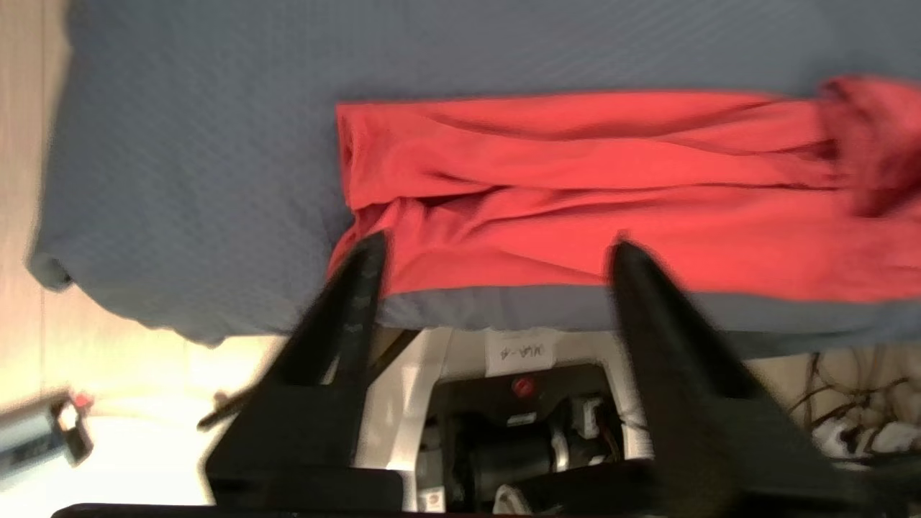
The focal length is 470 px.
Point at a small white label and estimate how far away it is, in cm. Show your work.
Position in the image: (519, 350)
Opposite edges: (486, 353), (555, 351)
Size in pixels = sqrt((555 - 486)^2 + (353 - 351)^2) = 69 px
True size: about 10.0 cm
Distance from the camera = focal length * true size / size in pixels = 470 * 10.0 / 69 = 68.1 cm
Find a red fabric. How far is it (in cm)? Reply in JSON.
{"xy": [759, 185], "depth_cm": 32.5}
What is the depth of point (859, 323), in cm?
43.7
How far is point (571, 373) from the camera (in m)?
0.681
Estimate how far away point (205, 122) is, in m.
0.241
